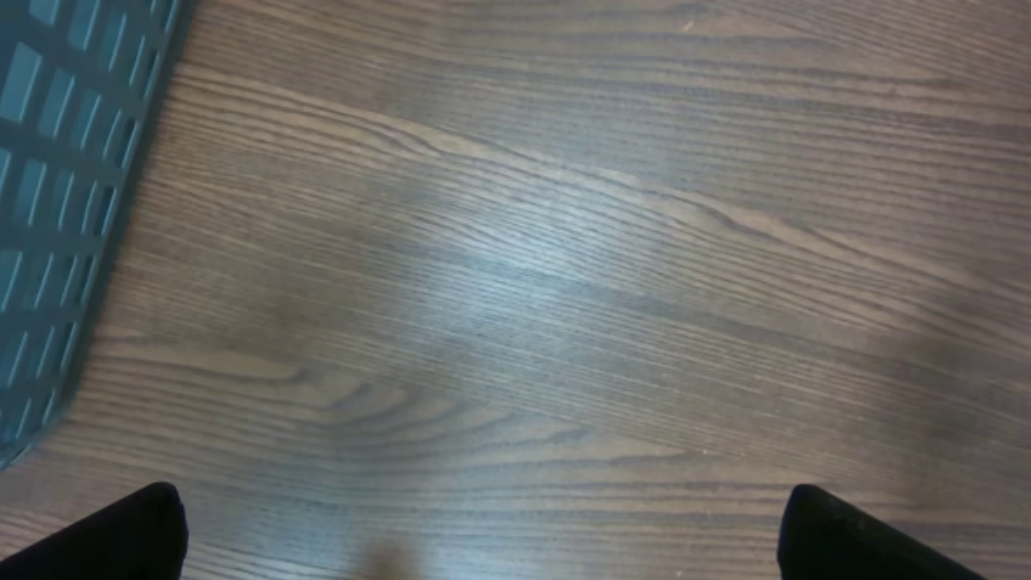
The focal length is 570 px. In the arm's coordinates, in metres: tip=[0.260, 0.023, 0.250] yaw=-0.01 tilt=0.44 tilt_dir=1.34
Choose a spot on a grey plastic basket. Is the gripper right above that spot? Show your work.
Grey plastic basket: pixel (42, 72)
Going straight down, the gripper lands at: (427, 360)
Gap right in the picture ≈ -0.143 m
Gap up in the picture ≈ 0.116 m
Picture right, in the arm's axes = (cos(yaw), sin(yaw)) = (cos(-0.01), sin(-0.01)) = (1.000, -0.010)
Picture up, in the arm's axes = (-sin(yaw), cos(yaw)) = (0.010, 1.000)
Move = gap right × picture right + gap up × picture up = -0.143 × (1.000, -0.010) + 0.116 × (0.010, 1.000) = (-0.142, 0.117) m
Target = tip + move = (0.260, 0.023) + (-0.142, 0.117) = (0.118, 0.140) m
Length of the move = √((-0.142)² + 0.117²) = 0.184 m
Lined up (within 0.02 m)? 0.184 ≥ 0.02, so no
